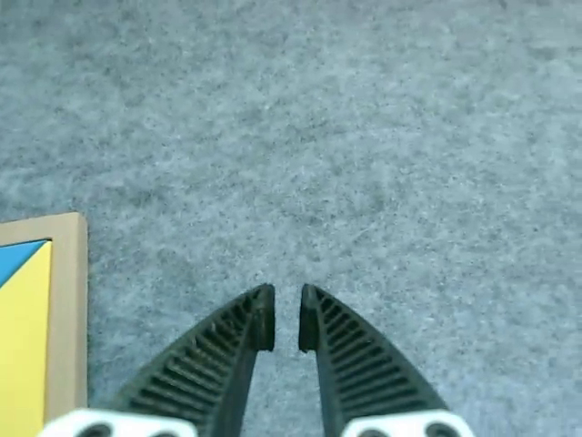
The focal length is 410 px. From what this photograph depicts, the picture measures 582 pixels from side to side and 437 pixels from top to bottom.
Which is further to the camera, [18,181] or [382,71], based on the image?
[382,71]

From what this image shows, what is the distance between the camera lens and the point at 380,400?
83 millimetres

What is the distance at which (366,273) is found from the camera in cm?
16.6

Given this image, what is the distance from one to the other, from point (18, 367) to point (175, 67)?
146mm

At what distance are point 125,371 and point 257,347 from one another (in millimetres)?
65

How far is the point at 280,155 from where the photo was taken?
0.187 meters

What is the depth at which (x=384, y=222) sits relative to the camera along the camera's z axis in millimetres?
174

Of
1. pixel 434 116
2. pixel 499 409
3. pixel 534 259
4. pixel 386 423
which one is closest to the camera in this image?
pixel 386 423

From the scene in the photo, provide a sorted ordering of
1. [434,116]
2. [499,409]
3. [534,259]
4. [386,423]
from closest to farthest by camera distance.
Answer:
[386,423]
[499,409]
[534,259]
[434,116]

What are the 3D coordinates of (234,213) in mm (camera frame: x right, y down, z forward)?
(-29, -2, 175)

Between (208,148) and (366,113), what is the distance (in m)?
0.076

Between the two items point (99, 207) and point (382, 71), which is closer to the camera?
point (99, 207)

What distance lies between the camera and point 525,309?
161mm

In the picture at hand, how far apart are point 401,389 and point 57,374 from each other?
0.120 m

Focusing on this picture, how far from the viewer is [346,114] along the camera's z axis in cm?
19.6

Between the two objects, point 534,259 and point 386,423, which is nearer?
point 386,423

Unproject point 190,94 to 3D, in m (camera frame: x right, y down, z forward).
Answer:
(-0.053, -0.060, 0.199)

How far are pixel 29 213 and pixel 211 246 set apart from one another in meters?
0.079

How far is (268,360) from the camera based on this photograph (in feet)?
0.501

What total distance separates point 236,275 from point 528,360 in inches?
4.55

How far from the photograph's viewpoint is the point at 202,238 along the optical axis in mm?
171

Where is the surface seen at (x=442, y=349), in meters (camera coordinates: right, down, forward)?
(0.053, 0.049, 0.155)

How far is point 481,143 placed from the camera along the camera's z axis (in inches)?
7.49
